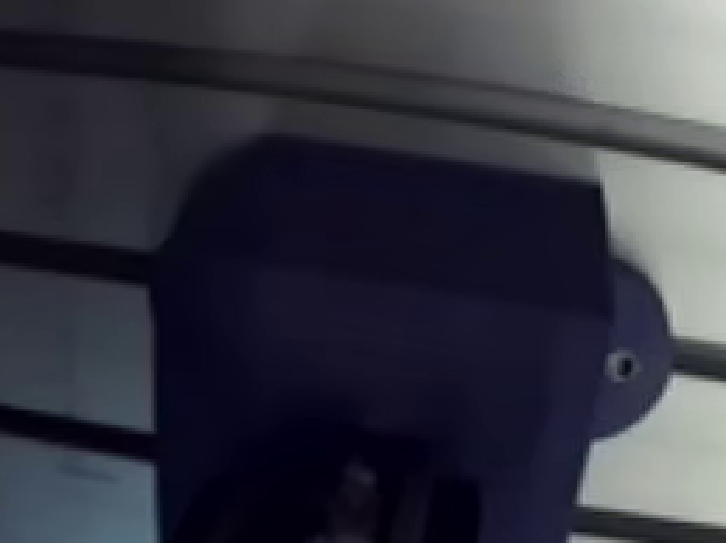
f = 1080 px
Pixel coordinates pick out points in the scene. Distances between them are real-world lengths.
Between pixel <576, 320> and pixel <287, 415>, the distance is 2 in.
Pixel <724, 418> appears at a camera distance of 10 in.
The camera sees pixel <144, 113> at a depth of 9 in.
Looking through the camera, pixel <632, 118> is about 9 in away.
